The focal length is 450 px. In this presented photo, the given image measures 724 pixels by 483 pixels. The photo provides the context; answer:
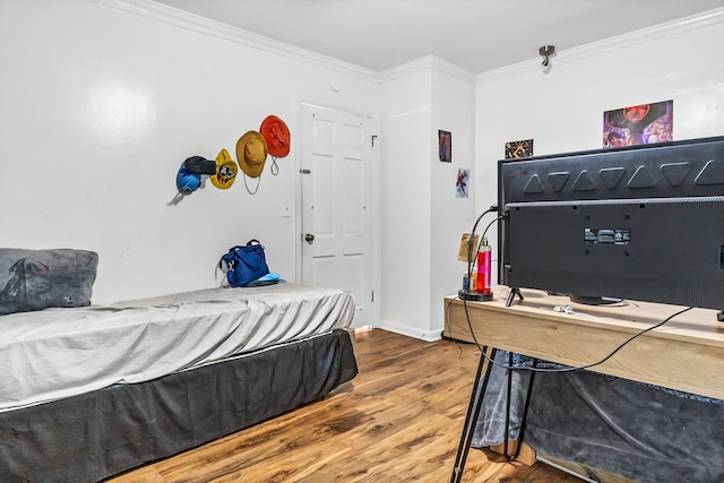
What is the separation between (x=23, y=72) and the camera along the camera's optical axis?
2533 mm

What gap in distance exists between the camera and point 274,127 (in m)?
3.60

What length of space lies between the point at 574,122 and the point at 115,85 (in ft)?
11.6

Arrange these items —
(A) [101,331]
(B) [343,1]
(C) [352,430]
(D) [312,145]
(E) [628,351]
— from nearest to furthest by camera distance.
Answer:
(E) [628,351] → (A) [101,331] → (C) [352,430] → (B) [343,1] → (D) [312,145]

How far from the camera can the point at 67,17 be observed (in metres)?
2.66

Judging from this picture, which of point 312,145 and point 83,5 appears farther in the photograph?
point 312,145

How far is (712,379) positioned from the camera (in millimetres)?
1075

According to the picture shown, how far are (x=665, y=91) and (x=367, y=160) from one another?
246 centimetres

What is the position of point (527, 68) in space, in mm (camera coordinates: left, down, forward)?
(-1520, -1587, 4129)

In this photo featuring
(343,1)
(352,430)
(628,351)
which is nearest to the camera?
(628,351)

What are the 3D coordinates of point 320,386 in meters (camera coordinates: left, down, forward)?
(0.25, 0.87, 2.70)

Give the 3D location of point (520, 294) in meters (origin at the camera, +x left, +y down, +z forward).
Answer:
(-0.55, 0.18, 1.56)

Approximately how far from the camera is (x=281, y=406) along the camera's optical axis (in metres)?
2.52

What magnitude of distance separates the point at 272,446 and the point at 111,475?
0.69 m

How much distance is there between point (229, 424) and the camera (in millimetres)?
2305

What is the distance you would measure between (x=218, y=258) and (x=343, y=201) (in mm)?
1315

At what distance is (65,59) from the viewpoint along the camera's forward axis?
2.66 meters

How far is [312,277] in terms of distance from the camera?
13.0 feet

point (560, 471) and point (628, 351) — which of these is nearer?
point (628, 351)

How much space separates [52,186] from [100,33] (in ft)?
3.25

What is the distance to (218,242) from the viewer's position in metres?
3.34

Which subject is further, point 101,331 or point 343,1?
point 343,1

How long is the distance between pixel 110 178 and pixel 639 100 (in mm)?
3879
